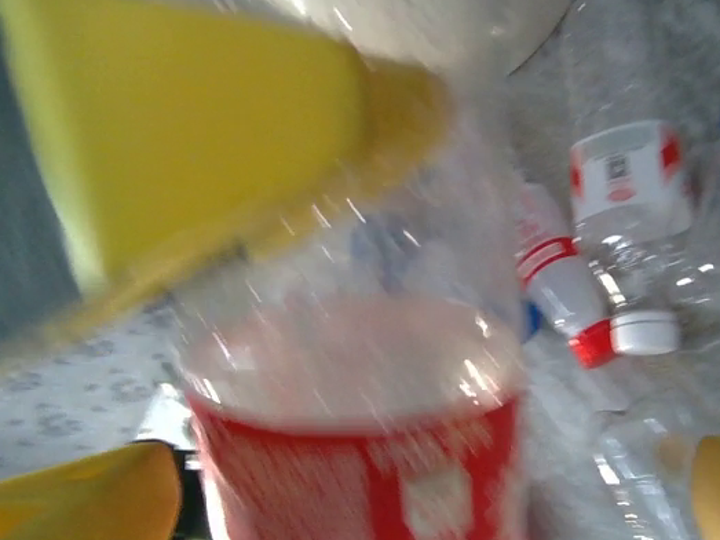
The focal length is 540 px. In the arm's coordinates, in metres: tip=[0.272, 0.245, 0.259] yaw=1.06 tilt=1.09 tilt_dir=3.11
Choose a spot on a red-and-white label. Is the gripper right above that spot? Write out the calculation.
Red-and-white label: at (413, 510)
Spot straight below the gripper: (434, 467)
Offset right in the picture: about 0.000 m
Offset up in the picture: about -0.007 m
Picture right, in the arm's axes = (cos(yaw), sin(yaw)) = (cos(1.06), sin(1.06)) = (0.489, 0.872)
Picture up, in the arm's axes = (-sin(yaw), cos(yaw)) = (-0.872, 0.489)
Move = offset right * picture right + offset up * picture up = 0.000 * (0.489, 0.872) + (-0.007) * (-0.872, 0.489) = (0.006, -0.003) m
Goal = tip + move = (0.272, 0.245) + (0.006, -0.003) = (0.278, 0.242) m
Distance to move = sqrt(0.006^2 + (-0.003)^2) = 0.007 m
Lined up (within 0.02 m)? 0.007 < 0.02, so yes
